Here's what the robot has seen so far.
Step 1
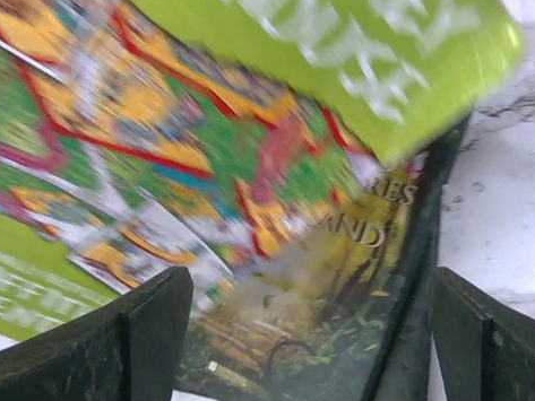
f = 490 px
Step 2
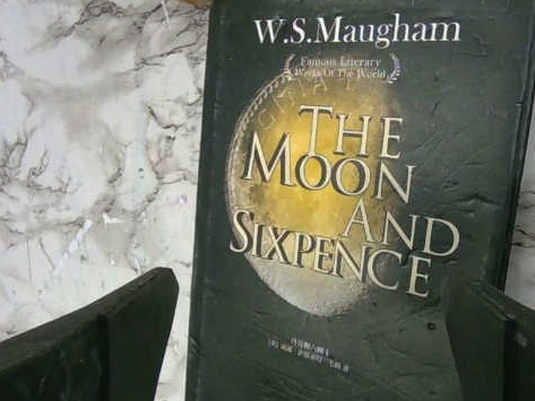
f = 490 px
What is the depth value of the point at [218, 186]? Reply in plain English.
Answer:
About 9.6 inches.
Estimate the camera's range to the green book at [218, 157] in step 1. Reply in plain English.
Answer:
Somewhere near 5.6 inches.
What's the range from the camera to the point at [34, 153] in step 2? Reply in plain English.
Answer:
14.6 inches or so.
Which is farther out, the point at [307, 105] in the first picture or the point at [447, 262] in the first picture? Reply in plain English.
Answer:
The point at [447, 262] in the first picture is farther.
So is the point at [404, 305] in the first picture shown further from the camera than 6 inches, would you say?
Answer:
yes
